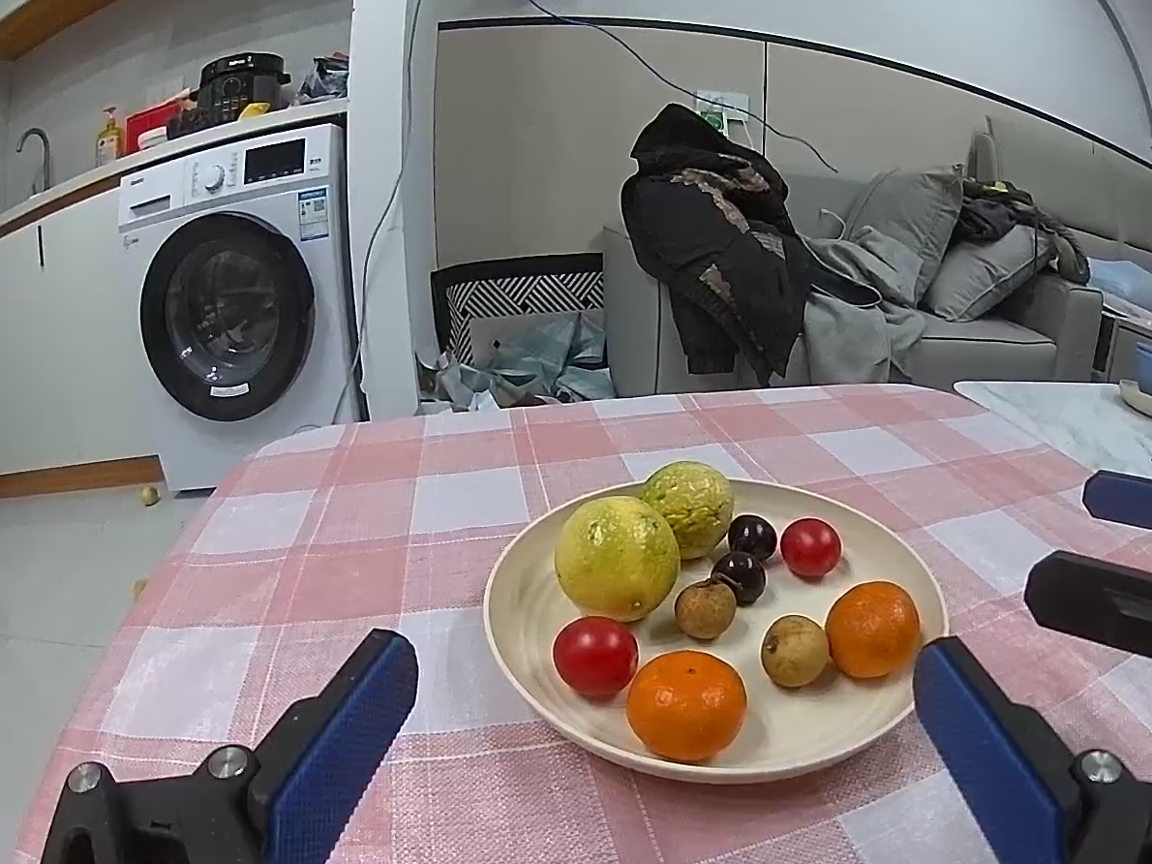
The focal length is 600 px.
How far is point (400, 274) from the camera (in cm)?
116.5
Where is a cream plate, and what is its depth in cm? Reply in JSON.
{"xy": [789, 736], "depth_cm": 19.8}
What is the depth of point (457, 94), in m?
1.453
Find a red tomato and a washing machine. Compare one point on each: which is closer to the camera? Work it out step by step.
Red tomato: pixel (595, 649), depth ≈ 20.5 cm
Washing machine: pixel (230, 233), depth ≈ 95.0 cm
Depths: 20.5 < 95.0
Answer: red tomato
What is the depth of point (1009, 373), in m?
1.368
